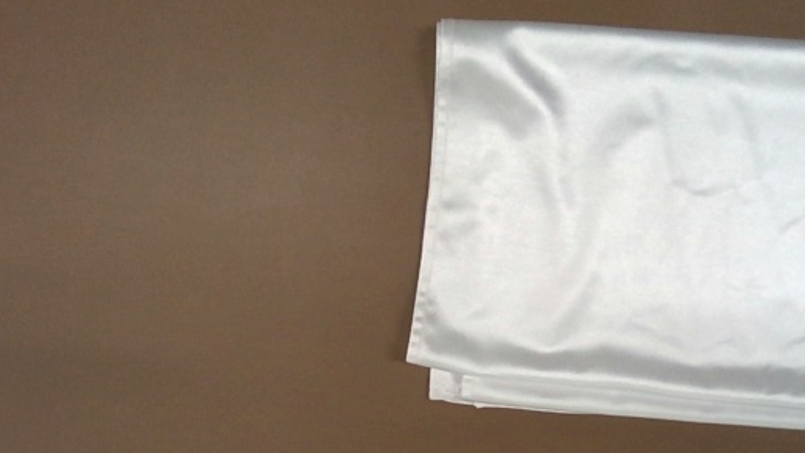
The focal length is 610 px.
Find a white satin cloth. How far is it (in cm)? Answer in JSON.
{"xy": [685, 225], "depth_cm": 56.3}
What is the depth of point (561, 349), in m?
0.577
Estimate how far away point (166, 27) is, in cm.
55.3
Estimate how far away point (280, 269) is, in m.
0.581
